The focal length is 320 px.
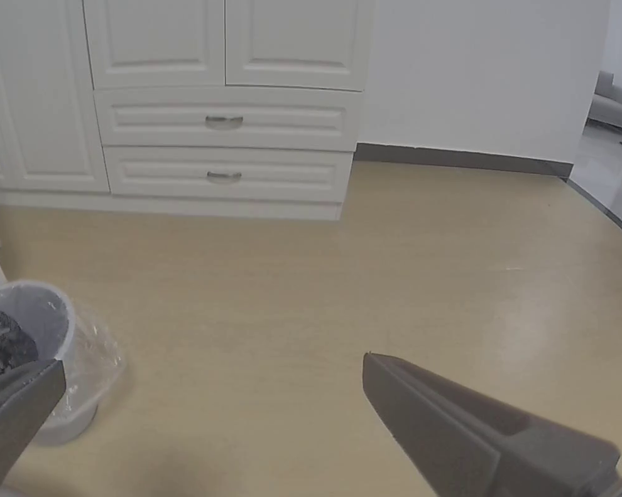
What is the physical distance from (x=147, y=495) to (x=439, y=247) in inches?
41.40

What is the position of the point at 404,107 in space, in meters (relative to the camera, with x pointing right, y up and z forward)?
(0.472, 0.647, 1.501)

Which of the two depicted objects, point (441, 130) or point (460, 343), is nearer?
point (460, 343)

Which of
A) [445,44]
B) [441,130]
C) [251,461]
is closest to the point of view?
[251,461]

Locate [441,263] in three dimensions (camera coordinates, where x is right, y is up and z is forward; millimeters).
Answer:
(416, -52, 1056)

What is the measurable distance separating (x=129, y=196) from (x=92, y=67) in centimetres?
44.5

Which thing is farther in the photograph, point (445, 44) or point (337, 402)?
point (445, 44)

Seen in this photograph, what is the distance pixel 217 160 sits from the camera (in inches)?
36.92

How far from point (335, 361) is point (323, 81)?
707 millimetres

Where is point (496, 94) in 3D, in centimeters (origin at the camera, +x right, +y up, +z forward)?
(99.2, 72.8, 152.5)

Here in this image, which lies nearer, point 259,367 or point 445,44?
point 259,367

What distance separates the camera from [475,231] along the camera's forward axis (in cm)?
124.3

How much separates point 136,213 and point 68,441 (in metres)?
0.77

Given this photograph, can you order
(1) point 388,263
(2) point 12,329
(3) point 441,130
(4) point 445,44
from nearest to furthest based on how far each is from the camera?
(2) point 12,329 < (1) point 388,263 < (4) point 445,44 < (3) point 441,130

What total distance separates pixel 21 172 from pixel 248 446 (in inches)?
44.61

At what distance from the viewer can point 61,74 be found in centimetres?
66.8

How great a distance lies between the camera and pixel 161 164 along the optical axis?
3.001 ft

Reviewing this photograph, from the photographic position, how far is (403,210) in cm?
128.9

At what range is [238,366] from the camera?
2.182 feet

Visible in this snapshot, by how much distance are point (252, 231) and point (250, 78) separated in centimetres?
47.4

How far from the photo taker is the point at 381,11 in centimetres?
121.1

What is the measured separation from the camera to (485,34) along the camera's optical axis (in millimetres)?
1329

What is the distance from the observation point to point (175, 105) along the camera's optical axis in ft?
2.64
